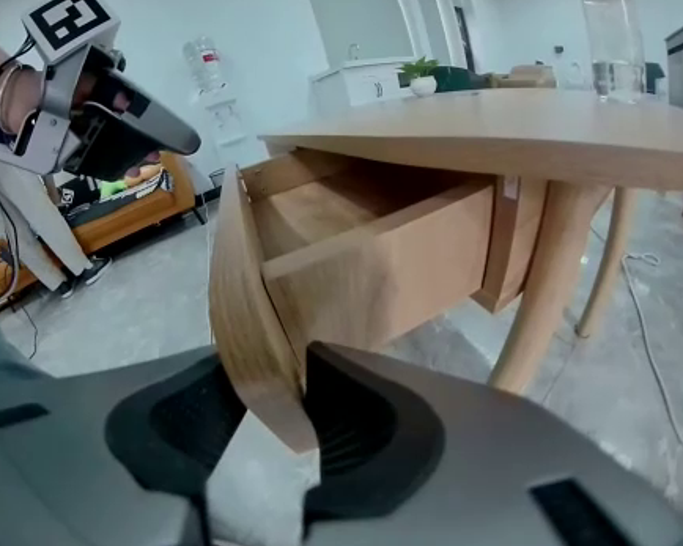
What's the distance between the surface at column 455, row 291 and the surface at column 332, row 57 (inches)? No need to be exact.

Approximately 109 in.

Depth reading at the surface at column 110, row 219 (inches)? No need to be exact.

Approximately 37 in.

What is the depth value of the surface at column 392, row 310 (inches)? No need to be exact.

Approximately 5 in.

how far away is the surface at column 411, row 313 from the surface at column 121, row 189
[inches] No need to be exact.

Approximately 73 in.

please estimate depth for the surface at column 121, row 189
[inches] No need to be exact.

Approximately 43 in.

I'm checking: the surface at column 455, row 291 further than 10 in from the camera? Answer yes or no.

No.

What's the camera depth reading for the surface at column 411, row 313 (inches)? No need to be exact.

Approximately 5 in.

